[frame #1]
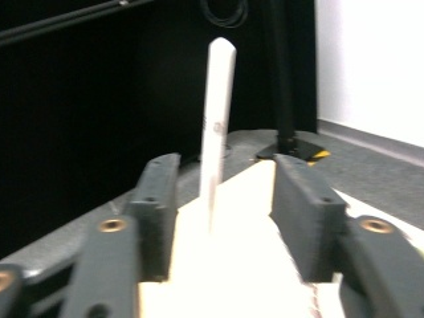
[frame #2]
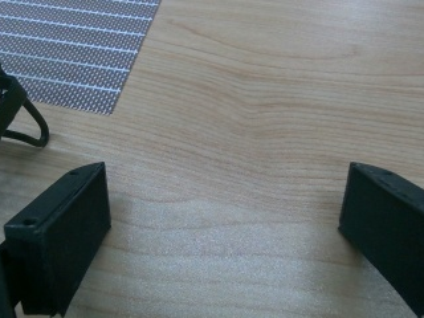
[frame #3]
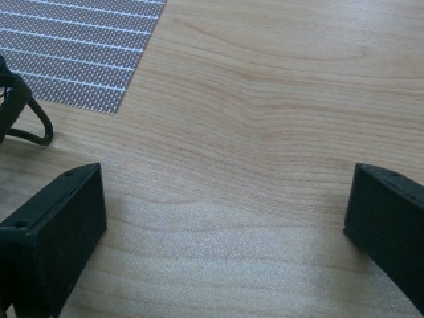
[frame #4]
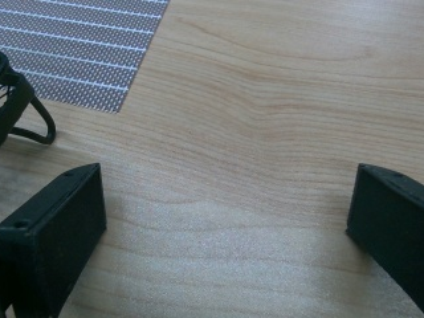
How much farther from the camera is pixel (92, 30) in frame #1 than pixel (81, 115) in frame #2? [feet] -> 3 feet
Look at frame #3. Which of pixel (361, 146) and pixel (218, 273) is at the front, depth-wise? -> pixel (218, 273)
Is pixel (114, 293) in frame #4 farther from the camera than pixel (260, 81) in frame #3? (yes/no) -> no
